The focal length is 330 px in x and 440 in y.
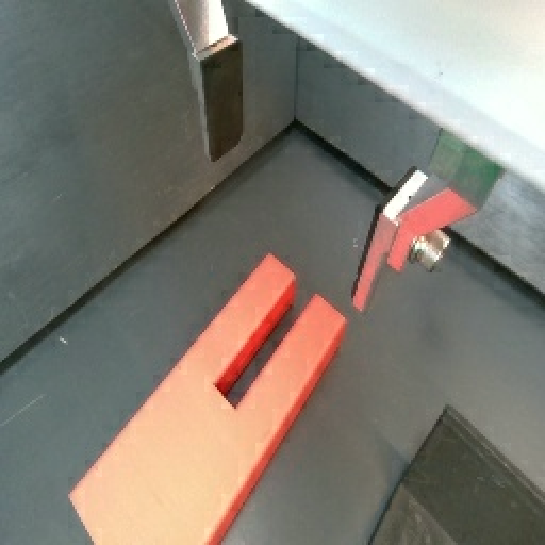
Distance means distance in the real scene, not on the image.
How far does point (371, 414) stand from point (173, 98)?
0.732 feet

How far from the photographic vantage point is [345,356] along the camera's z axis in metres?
0.219

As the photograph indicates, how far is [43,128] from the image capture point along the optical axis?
215mm

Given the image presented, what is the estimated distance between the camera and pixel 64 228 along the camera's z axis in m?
0.223

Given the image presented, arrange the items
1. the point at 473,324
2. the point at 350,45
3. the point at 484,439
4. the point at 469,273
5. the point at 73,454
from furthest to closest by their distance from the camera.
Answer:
1. the point at 469,273
2. the point at 473,324
3. the point at 73,454
4. the point at 484,439
5. the point at 350,45

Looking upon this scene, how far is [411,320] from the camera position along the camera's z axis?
0.762ft

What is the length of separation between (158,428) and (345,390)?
0.112 meters

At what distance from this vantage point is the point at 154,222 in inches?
10.04

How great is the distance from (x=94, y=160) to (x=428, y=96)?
8.91 inches

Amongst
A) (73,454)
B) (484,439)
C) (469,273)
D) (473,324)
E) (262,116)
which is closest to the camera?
(484,439)

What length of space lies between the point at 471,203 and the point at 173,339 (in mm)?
185

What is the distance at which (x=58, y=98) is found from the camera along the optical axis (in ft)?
0.719

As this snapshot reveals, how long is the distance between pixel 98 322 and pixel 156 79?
0.465 ft

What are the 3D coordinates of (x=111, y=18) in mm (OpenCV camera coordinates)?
(-110, -137, 235)

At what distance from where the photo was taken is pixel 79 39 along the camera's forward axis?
22.5 centimetres

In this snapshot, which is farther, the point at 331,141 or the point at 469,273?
the point at 331,141

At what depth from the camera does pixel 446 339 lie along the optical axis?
22.6 centimetres

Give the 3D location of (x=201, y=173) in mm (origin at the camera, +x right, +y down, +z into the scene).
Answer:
(-53, -62, 274)

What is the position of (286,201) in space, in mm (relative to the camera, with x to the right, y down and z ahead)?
(17, -47, 286)

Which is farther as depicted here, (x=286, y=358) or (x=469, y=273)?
(x=469, y=273)

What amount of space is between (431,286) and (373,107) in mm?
127

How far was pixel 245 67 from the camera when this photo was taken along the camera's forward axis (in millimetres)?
293

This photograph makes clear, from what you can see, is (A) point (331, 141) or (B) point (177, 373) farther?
(A) point (331, 141)
